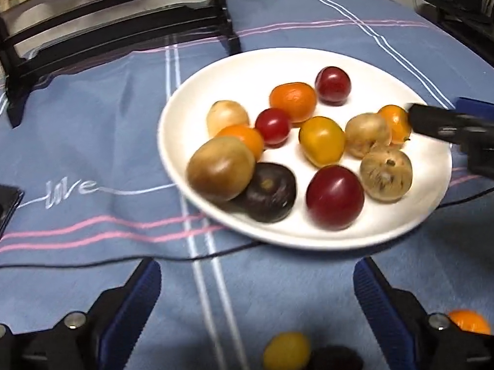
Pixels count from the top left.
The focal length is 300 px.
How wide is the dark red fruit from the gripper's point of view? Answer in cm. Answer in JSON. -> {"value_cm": 3.9}
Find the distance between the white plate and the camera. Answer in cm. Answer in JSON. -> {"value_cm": 20.2}
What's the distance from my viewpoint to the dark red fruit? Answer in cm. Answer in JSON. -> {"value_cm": 18.3}
